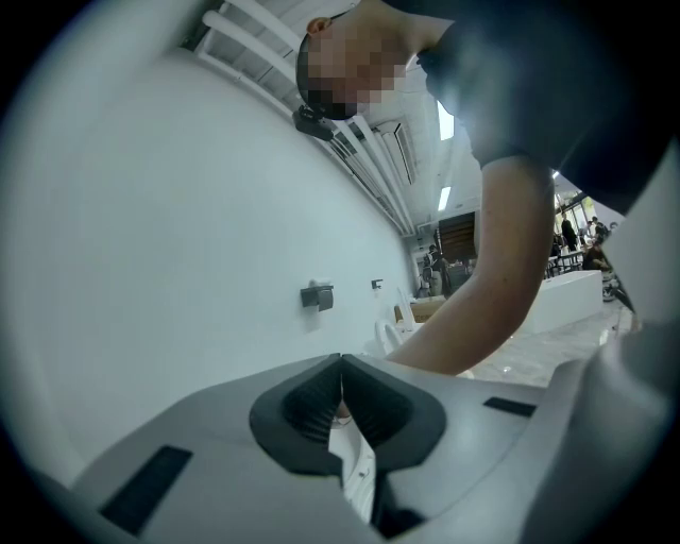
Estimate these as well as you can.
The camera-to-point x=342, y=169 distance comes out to 189.2 centimeters.
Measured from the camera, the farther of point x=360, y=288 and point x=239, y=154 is point x=360, y=288.
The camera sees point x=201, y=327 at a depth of 42.4 centimeters.
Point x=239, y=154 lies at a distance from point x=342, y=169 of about 158.1 centimeters.
